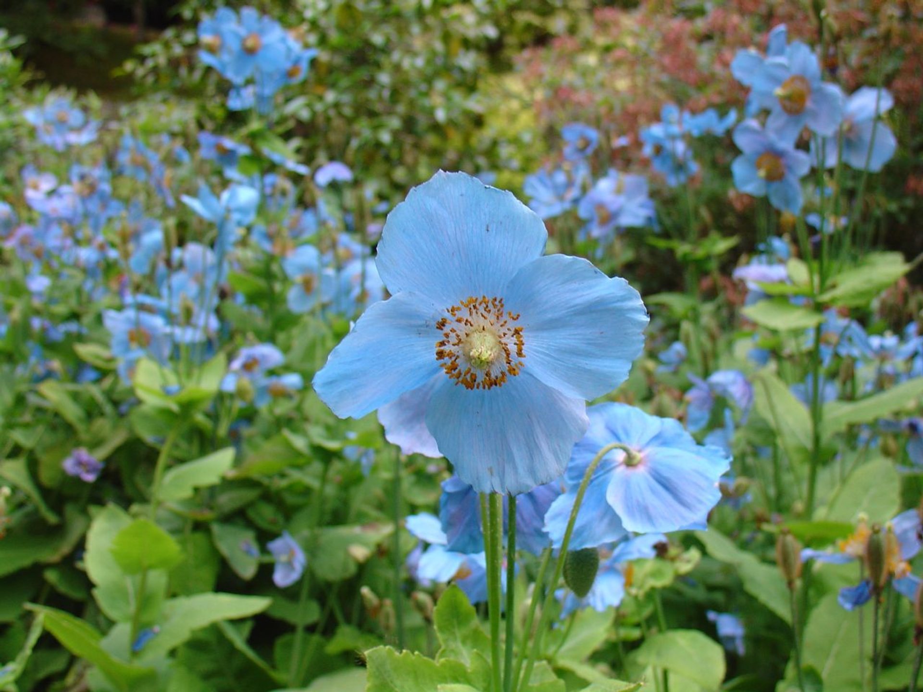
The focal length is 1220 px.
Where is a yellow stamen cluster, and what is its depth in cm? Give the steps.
Position in the image: (480, 343)
Opposite edges: (471, 296), (488, 389)
Span in the image = √((488 - 471)² + (389 - 296)²) = 95 px
Actual span ≈ 2.8 cm
Depth = focal length · actual span / span in the image = 1220 · 2.8 / 95 = 36.0 cm
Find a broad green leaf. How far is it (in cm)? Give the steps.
Position in the image: (198, 617)
Opposite edges: (142, 651), (269, 599)
Span in the image = √((269 - 142)² + (651 - 599)²) = 137 px
Actual span ≈ 6.5 cm
Depth = focal length · actual span / span in the image = 1220 · 6.5 / 137 = 57.9 cm
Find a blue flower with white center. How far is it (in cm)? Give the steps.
Position in the image: (485, 336)
Opposite edges: (389, 217), (574, 441)
Span in the image = √((574 - 389)² + (441 - 217)²) = 291 px
Actual span ≈ 8.5 cm
Depth = focal length · actual span / span in the image = 1220 · 8.5 / 291 = 35.6 cm
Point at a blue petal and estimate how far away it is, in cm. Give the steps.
Position in the image: (458, 240)
Opposite edges: (379, 253), (542, 225)
Span in the image = √((542 - 379)² + (253 - 225)²) = 165 px
Actual span ≈ 4.8 cm
Depth = focal length · actual span / span in the image = 1220 · 4.8 / 165 = 35.5 cm
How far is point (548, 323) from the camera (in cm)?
35.6
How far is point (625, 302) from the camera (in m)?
0.35
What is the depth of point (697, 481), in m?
0.38
